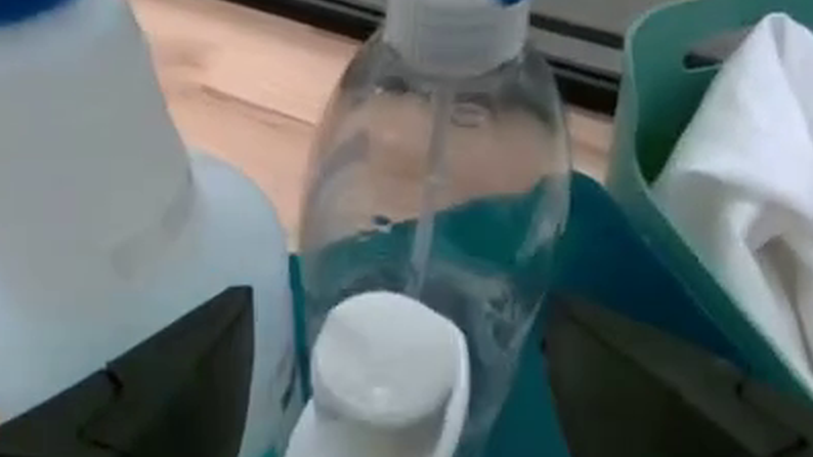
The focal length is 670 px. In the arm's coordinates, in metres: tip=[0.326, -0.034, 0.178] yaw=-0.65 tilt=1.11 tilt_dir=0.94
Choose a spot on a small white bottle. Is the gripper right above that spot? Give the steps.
Small white bottle: at (379, 394)
Going straight down, the gripper lands at: (401, 353)
Gap right in the image ≈ -0.004 m
Gap up in the image ≈ -0.008 m
Image right, in the arm's axes = (cos(yaw), sin(yaw)) = (cos(-0.65), sin(-0.65)) = (0.796, -0.605)
Image up, in the arm's axes = (-sin(yaw), cos(yaw)) = (0.605, 0.796)
Move = gap right × image right + gap up × image up = -0.004 × (0.796, -0.605) + (-0.008) × (0.605, 0.796) = (-0.008, -0.004) m
Target = tip + move = (0.326, -0.034) + (-0.008, -0.004) = (0.318, -0.038) m
Distance to move = √((-0.008)² + (-0.004)²) = 0.009 m
Lined up (within 0.02 m)? 0.009 < 0.02, so yes
